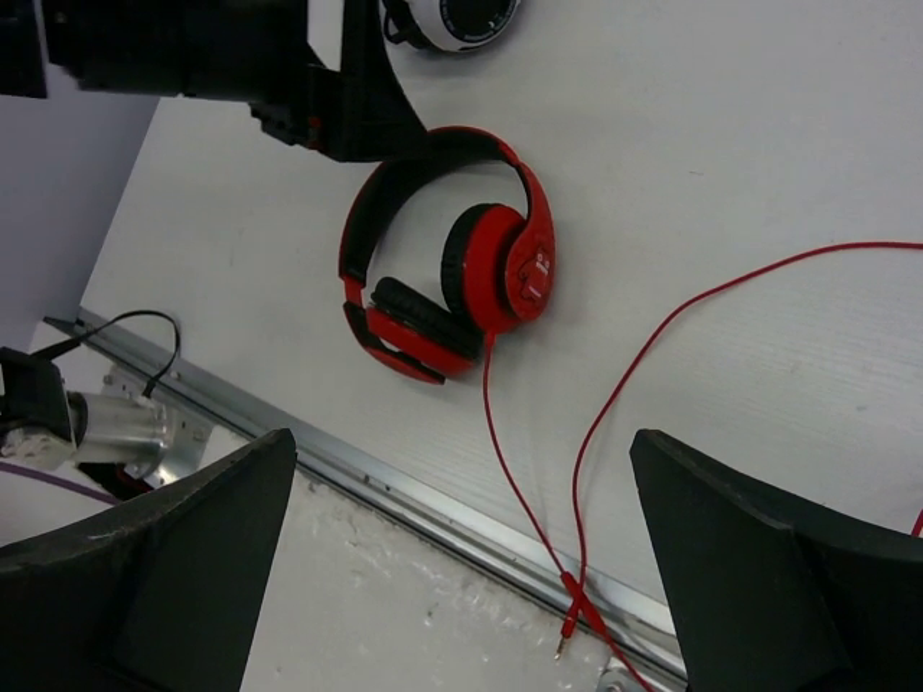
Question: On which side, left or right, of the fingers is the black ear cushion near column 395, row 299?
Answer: left

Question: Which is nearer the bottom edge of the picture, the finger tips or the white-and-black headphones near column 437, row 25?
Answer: the finger tips

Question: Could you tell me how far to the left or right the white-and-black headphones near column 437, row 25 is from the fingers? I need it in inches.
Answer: 0.7 left

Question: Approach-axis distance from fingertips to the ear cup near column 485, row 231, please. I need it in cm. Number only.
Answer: 21.1

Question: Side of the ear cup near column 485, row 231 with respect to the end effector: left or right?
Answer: right

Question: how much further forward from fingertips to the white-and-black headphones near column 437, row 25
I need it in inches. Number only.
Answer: 15.9

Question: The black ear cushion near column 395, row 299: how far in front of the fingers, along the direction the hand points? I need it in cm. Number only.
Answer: 19.3

